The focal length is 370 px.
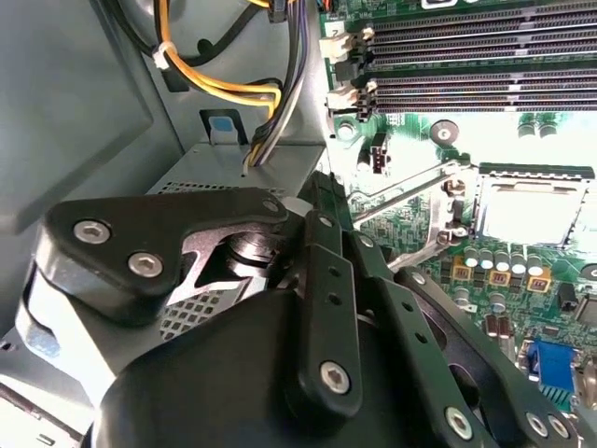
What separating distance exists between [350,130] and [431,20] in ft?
0.188

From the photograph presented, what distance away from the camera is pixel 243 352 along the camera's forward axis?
68 mm

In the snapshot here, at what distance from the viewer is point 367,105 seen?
14.8cm

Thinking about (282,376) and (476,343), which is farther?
(476,343)

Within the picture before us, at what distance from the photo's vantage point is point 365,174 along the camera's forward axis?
0.189 metres

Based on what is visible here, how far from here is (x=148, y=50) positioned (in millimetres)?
191

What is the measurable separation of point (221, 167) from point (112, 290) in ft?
0.463

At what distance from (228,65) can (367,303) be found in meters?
0.143

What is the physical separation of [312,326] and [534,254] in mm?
161

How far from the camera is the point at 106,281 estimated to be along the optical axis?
0.066m

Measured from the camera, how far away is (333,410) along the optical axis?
58 millimetres

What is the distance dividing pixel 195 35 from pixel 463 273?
0.610ft

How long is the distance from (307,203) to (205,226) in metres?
0.057

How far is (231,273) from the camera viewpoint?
110mm

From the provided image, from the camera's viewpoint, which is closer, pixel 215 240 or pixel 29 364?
pixel 215 240

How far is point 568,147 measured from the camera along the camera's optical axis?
14.5cm

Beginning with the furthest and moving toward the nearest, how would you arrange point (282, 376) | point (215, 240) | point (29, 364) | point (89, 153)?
point (89, 153), point (29, 364), point (215, 240), point (282, 376)

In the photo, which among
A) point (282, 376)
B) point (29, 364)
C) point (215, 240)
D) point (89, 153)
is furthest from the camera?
point (89, 153)

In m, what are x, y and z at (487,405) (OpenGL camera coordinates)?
(0.046, -0.044, -0.088)

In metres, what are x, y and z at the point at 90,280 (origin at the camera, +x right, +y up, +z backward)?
(-0.037, -0.011, -0.066)

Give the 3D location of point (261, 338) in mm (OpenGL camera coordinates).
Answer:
(-7, -23, -73)

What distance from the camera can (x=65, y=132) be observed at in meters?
0.164

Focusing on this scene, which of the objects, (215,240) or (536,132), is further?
(536,132)
